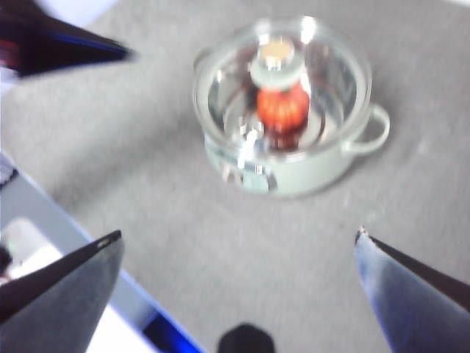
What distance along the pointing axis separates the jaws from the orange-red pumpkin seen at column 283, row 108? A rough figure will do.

36 centimeters

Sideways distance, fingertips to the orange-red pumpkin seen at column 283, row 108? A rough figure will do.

6 centimeters right

